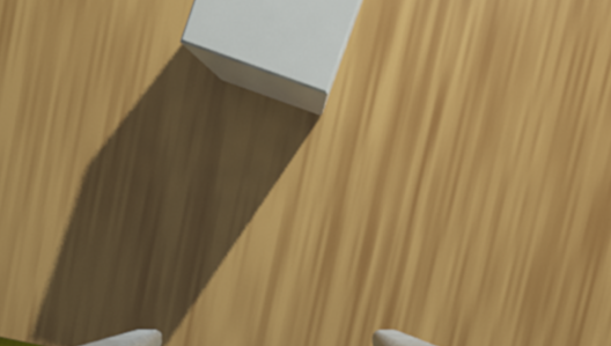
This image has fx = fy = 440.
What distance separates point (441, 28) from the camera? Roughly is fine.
I'd say 19cm.
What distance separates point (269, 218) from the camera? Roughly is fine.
I'd say 19cm.
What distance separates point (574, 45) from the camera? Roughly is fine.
I'd say 19cm.
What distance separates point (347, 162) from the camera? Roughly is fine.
I'd say 19cm.
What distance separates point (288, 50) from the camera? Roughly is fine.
I'd say 13cm.
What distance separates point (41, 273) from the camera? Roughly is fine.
I'd say 19cm.
